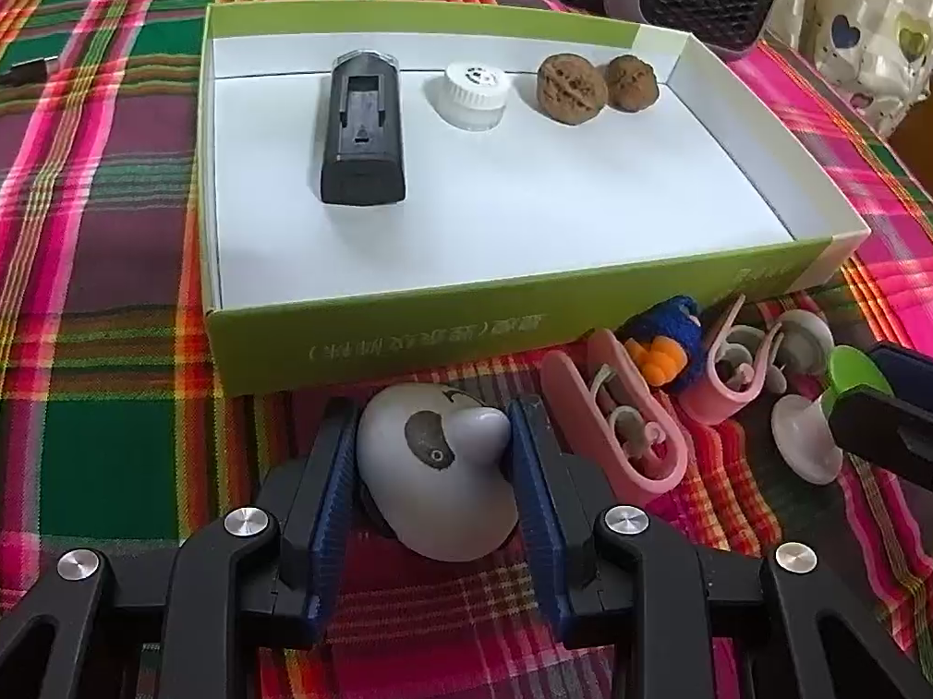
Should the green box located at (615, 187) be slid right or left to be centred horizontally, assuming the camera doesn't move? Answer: left
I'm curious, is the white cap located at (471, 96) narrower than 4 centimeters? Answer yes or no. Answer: Yes
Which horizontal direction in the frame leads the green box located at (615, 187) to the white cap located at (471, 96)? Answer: left
